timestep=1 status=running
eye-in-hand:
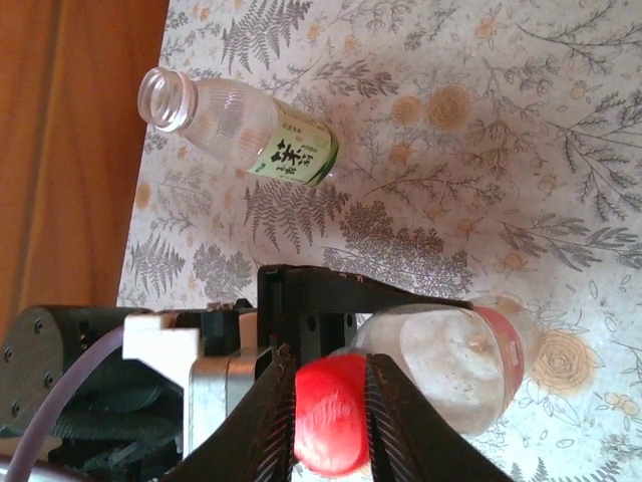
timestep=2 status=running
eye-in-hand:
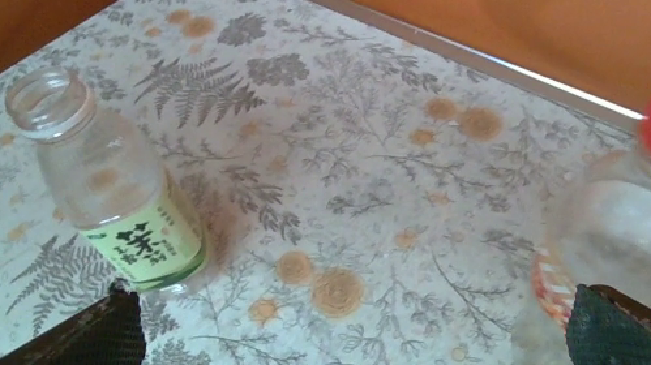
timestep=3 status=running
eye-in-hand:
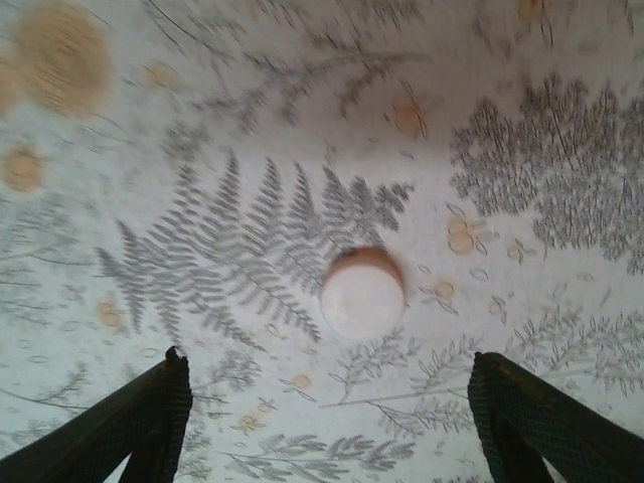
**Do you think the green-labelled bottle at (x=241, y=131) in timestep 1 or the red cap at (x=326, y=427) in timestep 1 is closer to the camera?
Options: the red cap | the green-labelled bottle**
the red cap

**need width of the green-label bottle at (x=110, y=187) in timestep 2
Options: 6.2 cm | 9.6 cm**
6.2 cm

